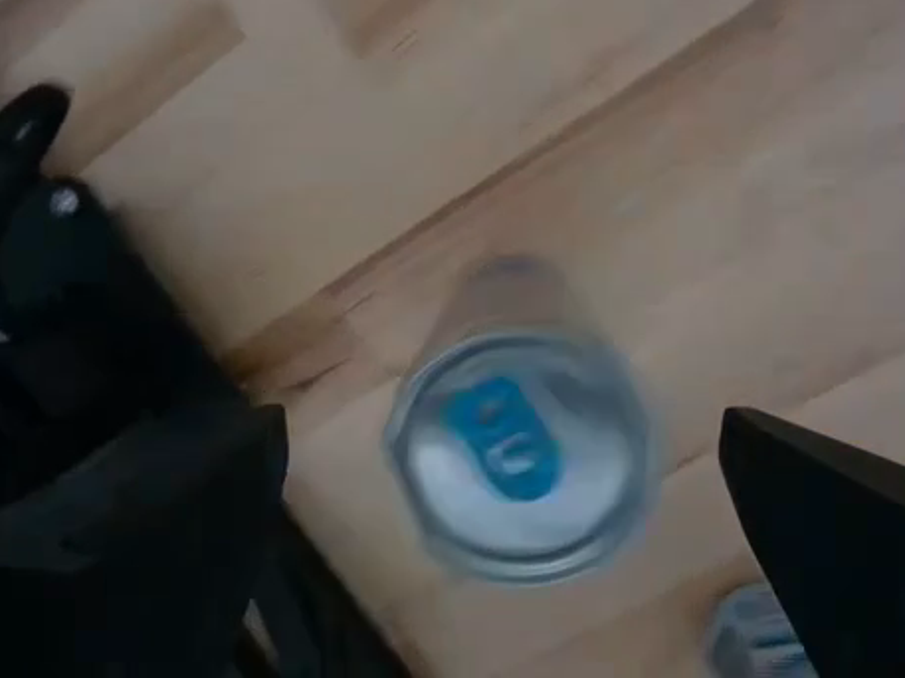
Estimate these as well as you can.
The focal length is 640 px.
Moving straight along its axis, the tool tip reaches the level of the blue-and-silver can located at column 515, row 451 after 7 mm.
